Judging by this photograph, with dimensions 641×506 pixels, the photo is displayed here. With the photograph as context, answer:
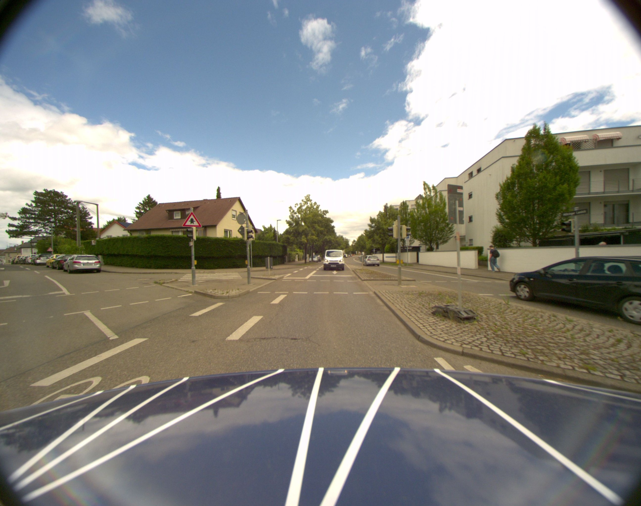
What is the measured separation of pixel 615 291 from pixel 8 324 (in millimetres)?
14483

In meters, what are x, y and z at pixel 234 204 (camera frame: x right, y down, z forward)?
(-11.88, -6.95, 30.59)

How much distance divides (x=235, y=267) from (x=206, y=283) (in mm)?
9603

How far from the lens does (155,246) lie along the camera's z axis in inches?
766

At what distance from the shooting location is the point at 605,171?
20.3m

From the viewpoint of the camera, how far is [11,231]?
5264 cm

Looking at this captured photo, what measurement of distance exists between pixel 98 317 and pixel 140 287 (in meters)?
6.19

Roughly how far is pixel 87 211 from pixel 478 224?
3453 inches

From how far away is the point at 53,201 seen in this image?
55.4m

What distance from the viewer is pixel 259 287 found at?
1123 cm

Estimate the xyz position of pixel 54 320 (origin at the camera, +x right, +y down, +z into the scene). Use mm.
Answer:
(-7205, 1752, 6061)

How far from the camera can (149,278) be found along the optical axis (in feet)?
50.4

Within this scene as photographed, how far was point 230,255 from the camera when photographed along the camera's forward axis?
70.3ft

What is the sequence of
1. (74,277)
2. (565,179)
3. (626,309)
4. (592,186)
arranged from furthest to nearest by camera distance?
(592,186)
(74,277)
(565,179)
(626,309)

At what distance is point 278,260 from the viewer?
2970cm

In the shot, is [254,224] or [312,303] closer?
[312,303]

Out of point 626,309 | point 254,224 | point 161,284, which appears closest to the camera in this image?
point 626,309

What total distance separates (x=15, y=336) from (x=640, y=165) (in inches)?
1509

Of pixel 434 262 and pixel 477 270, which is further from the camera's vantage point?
pixel 434 262

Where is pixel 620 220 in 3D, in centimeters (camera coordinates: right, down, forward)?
(2747, -321, 2069)

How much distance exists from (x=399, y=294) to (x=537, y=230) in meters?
13.6

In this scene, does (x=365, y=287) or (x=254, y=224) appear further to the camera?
(x=254, y=224)

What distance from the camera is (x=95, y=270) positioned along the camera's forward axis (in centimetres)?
1774
